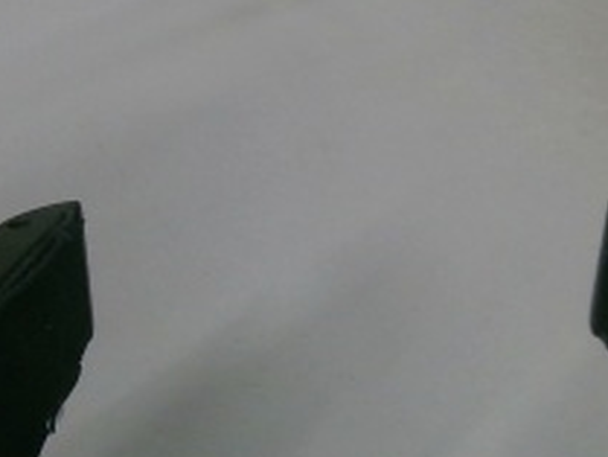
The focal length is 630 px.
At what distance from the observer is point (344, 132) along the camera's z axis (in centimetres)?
18.5

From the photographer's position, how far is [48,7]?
0.199m

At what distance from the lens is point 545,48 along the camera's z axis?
22.1 centimetres

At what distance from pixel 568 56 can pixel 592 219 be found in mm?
72

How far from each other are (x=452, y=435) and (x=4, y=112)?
0.467 feet

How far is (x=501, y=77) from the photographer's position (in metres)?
0.209

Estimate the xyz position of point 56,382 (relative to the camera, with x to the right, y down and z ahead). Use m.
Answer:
(-0.032, 0.020, 0.082)

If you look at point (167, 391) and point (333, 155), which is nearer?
point (167, 391)

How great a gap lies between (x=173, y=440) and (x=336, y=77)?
120 mm

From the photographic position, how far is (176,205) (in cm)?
16.2

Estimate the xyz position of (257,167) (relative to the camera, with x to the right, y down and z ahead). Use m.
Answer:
(-0.013, -0.017, 0.173)

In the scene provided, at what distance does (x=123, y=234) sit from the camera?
15.5 centimetres

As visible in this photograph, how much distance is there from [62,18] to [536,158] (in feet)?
0.506

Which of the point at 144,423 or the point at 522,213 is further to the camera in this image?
the point at 522,213

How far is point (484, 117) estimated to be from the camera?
0.645ft

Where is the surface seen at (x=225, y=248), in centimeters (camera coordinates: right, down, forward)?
(-2.0, 0.5, 15.7)

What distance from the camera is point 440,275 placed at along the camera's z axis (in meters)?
0.161

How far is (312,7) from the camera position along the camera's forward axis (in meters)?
0.218

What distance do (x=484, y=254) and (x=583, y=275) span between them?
2.6 cm

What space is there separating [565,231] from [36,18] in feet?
0.565

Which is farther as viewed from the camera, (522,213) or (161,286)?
(522,213)

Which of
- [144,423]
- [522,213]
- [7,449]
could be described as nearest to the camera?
[7,449]

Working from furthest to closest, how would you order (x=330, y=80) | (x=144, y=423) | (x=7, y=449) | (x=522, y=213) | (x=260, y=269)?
(x=330, y=80)
(x=522, y=213)
(x=260, y=269)
(x=144, y=423)
(x=7, y=449)
